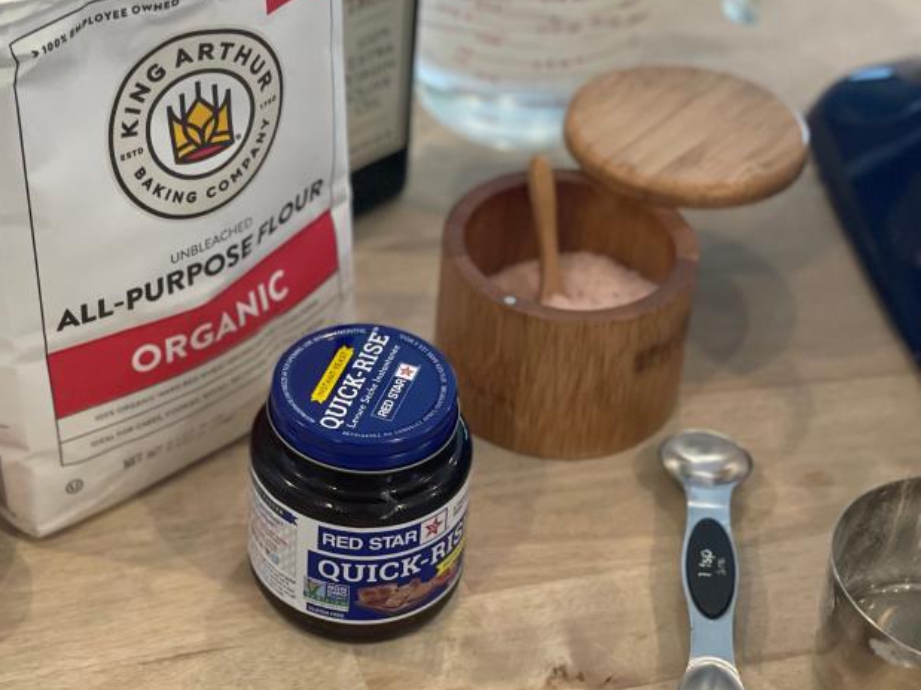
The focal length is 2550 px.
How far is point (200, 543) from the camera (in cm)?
84.3
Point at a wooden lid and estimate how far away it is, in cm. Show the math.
Location: (686, 137)
Endpoints: (564, 119), (805, 152)
Span in pixels = sqrt((805 - 564)^2 + (152 - 119)^2) = 243 px
Real span ≈ 8.4 cm
Distance = focal length * real span / span in pixels = 2550 * 8.4 / 243 = 88.1 cm
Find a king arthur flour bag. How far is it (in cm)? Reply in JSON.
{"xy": [109, 113], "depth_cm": 77.7}
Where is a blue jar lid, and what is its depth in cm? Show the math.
Location: (363, 397)
Endpoints: (271, 391), (459, 403)
Span in pixels = sqrt((459 - 271)^2 + (403 - 391)^2) = 188 px
Real span ≈ 5.7 cm
Distance = focal length * real span / span in pixels = 2550 * 5.7 / 188 = 77.3 cm
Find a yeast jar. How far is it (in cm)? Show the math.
Location: (360, 482)
Endpoints: (351, 640), (366, 324)
Span in pixels = sqrt((366 - 351)^2 + (640 - 324)^2) = 316 px
Real span ≈ 9.6 cm
Distance = focal length * real span / span in pixels = 2550 * 9.6 / 316 = 77.5 cm
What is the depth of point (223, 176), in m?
0.812
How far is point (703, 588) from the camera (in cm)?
80.3
